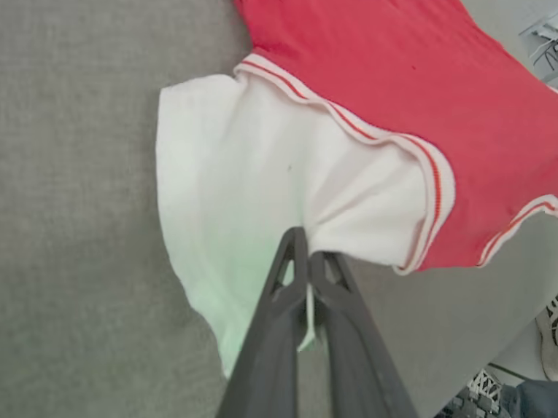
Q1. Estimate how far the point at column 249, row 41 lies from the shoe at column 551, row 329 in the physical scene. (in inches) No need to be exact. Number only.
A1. 44

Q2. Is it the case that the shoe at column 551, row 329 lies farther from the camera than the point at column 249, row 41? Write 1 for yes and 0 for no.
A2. 1

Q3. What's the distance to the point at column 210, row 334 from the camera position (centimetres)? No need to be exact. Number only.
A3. 17

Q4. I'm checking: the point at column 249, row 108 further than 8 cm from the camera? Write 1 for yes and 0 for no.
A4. 1

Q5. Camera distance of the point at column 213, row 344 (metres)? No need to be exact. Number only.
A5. 0.17

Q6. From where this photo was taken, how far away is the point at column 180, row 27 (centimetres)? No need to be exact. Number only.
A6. 19

